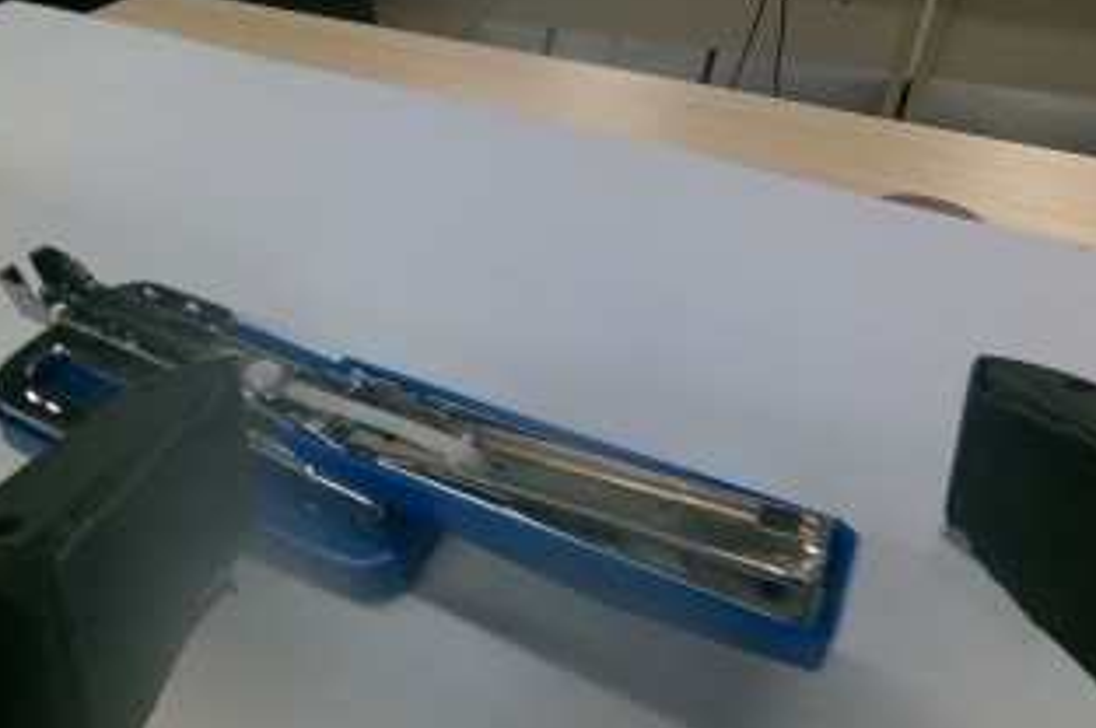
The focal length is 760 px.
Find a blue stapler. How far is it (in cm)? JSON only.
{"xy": [393, 463], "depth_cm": 15.3}
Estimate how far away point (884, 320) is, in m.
0.219
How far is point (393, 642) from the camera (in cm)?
15.8
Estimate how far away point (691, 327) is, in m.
0.222
